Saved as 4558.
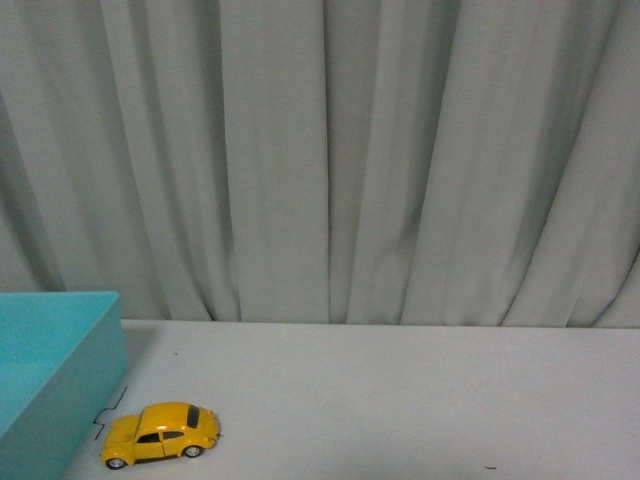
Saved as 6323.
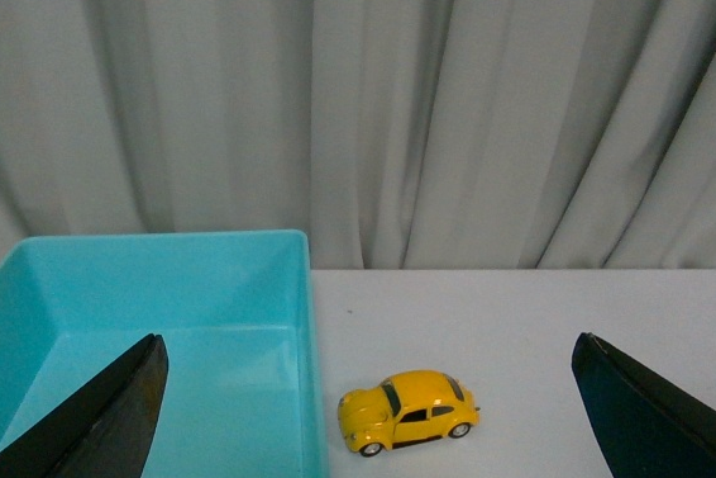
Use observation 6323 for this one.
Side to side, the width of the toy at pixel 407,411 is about 5 cm.
